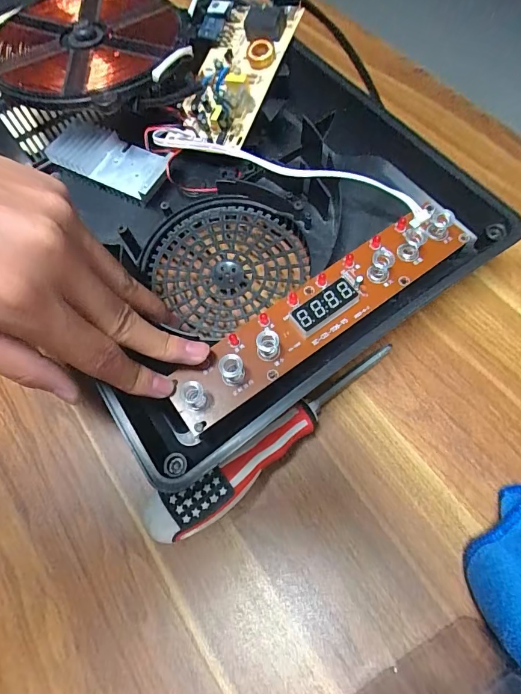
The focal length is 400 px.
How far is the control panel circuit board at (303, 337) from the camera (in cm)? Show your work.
Edges: (178, 410), (453, 216)
Real size across the view ≈ 19.8 cm
Apparent size = √((453 − 178)² + (410 − 216)²) = 337 px
Depth = focal length × real size / apparent size = 400 × 19.8 / 337 = 23.5 cm
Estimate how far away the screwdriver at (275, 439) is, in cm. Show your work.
Edges: (143, 512), (386, 355)
Real size across the view ≈ 17.5 cm
Apparent size = √((386 − 143)² + (512 − 355)²) = 289 px
Depth = focal length × real size / apparent size = 400 × 17.5 / 289 = 24.2 cm
